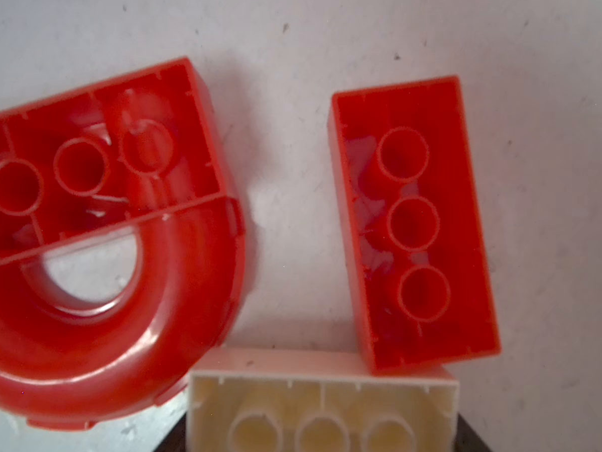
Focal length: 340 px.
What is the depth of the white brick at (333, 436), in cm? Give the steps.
Real size ≈ 6.2 cm
Opposite edges: (187, 433), (454, 440)
Size in the image = √((454 - 187)² + (440 - 433)²) = 267 px
Depth = focal length × real size / size in the image = 340 × 6.2 / 267 = 7.9 cm
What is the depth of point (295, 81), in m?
0.106
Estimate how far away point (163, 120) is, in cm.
8.4
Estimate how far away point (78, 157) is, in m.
0.083
